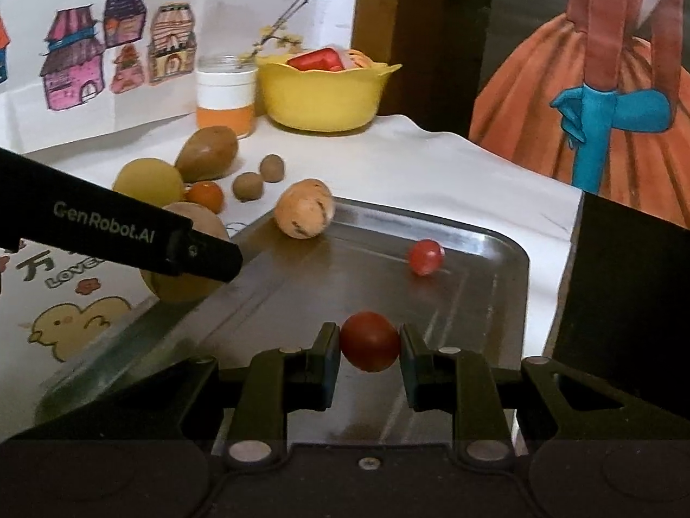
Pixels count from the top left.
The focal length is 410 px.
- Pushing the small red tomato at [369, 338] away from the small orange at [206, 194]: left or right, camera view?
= right
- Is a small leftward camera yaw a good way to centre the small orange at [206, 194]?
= yes
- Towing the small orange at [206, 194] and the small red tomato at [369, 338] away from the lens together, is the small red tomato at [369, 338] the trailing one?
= yes
